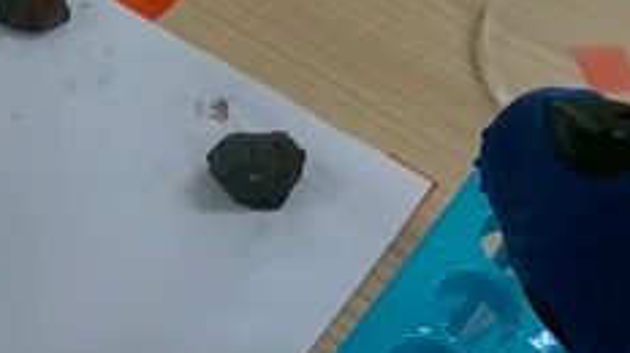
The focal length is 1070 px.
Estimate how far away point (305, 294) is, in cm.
32.1
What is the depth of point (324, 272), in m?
0.326
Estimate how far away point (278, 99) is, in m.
0.367
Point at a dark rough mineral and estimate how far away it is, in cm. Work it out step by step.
Pixel: (259, 166)
Endpoints: (229, 194), (287, 136)
Size in pixels = sqrt((287 - 229)^2 + (194 - 136)^2) = 82 px
Physical size ≈ 2.6 cm
Depth = focal length * physical size / size in pixels = 1070 * 2.6 / 82 = 33.9 cm
